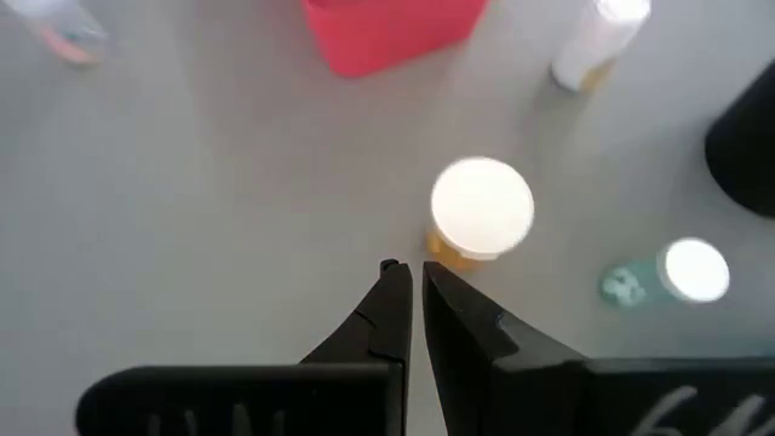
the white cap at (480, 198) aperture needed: 4.3 cm
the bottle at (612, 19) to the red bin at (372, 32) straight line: 13.0 cm
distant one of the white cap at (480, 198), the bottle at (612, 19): the bottle
